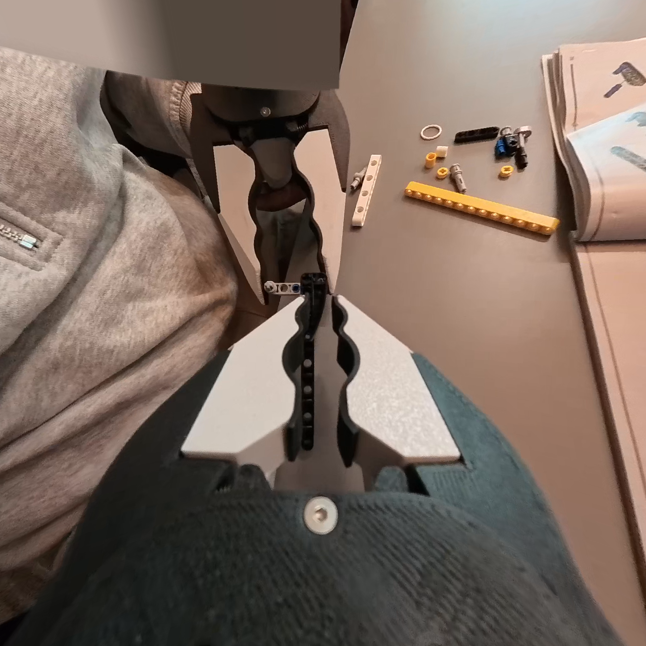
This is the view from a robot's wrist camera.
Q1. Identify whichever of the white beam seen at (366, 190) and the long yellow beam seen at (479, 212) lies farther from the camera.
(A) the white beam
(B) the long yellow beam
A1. A

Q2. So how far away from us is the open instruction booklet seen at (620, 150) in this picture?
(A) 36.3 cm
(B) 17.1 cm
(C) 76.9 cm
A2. B

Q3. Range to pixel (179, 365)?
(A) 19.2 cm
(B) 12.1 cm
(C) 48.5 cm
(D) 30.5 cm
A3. A

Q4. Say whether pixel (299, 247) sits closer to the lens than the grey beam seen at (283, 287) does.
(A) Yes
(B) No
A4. B

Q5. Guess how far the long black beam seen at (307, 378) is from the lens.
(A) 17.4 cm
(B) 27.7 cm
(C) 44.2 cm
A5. A

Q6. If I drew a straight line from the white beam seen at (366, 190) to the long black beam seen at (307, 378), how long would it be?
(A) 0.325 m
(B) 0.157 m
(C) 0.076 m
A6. B

